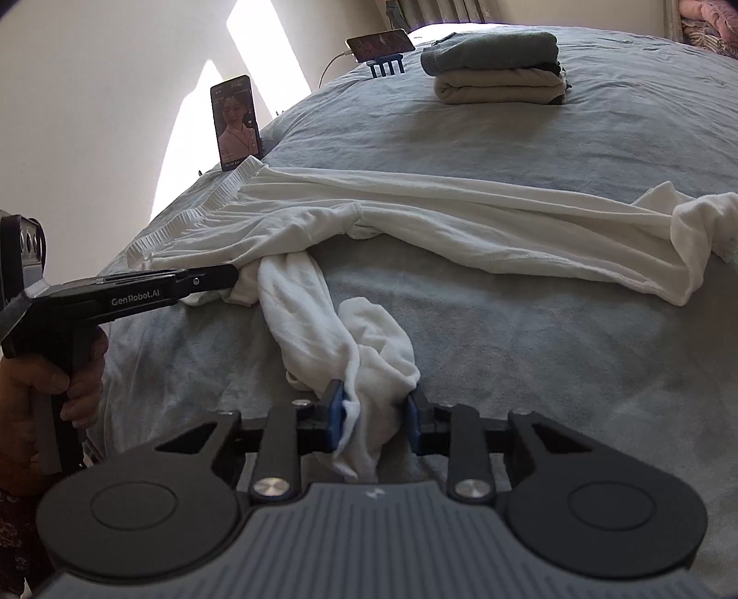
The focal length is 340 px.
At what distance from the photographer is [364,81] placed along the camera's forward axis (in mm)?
665

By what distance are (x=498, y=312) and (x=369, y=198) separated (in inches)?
6.59

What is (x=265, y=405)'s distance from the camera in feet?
0.626

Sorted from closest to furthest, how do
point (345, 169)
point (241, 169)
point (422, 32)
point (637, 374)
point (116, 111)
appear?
point (637, 374)
point (345, 169)
point (241, 169)
point (116, 111)
point (422, 32)

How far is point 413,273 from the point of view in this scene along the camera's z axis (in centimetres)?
23.1

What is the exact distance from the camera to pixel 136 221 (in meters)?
0.951

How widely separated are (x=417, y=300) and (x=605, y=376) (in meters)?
0.118

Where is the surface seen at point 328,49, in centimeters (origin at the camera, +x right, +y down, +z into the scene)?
(-25.3, -150.3, 158.3)

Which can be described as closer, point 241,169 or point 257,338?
point 257,338

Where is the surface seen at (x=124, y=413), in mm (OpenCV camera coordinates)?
(-201, 86, 215)

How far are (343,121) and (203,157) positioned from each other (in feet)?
3.041

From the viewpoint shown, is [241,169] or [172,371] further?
[241,169]

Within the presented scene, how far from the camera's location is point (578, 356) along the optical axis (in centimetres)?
14.9

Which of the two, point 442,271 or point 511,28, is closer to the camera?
point 442,271

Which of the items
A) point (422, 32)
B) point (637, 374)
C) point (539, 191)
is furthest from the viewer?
point (422, 32)

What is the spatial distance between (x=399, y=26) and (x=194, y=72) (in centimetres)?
162.6

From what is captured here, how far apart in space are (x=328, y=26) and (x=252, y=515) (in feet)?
7.470

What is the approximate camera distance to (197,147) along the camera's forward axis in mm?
1091

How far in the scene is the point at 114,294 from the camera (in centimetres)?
15.6

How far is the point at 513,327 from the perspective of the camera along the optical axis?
174 mm

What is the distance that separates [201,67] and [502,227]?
4.601 feet

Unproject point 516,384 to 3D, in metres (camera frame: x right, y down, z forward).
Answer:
(0.069, 0.038, 0.151)

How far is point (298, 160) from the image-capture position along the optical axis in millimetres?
437
